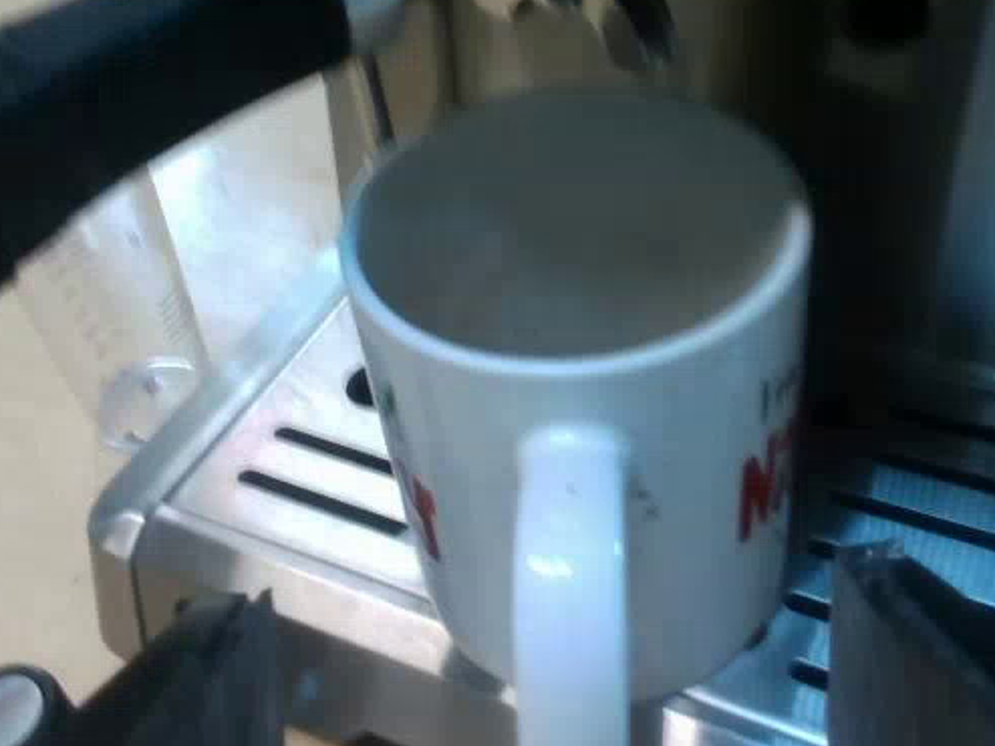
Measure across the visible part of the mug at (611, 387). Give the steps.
True span ≈ 12.1 cm
Edges: (538, 92), (686, 685)
Span in pixels = √((686 - 538)² + (685 - 92)²) = 611 px
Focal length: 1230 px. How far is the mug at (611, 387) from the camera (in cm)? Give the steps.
Distance = focal length · true span / span in pixels = 1230 · 12.1 / 611 = 24.4 cm
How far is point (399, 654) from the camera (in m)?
0.27
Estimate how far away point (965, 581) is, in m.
0.27
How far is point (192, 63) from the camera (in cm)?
17.3
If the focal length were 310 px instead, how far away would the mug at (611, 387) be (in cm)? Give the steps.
Distance = focal length · true span / span in pixels = 310 · 12.1 / 611 = 6.1 cm
